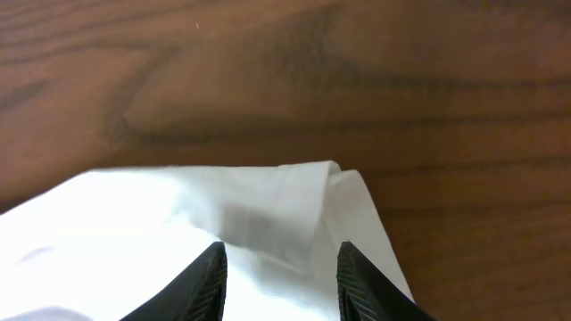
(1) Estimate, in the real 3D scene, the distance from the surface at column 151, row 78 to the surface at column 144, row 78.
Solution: 0.003 m.
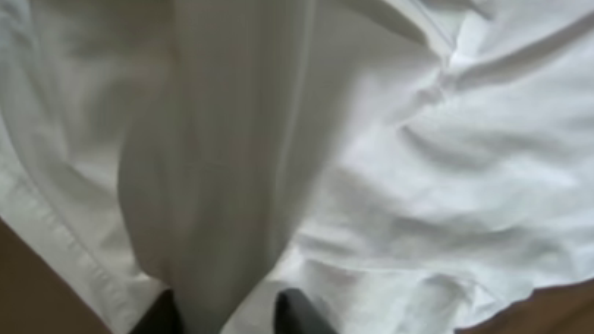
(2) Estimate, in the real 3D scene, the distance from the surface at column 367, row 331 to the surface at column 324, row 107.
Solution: 0.118 m.
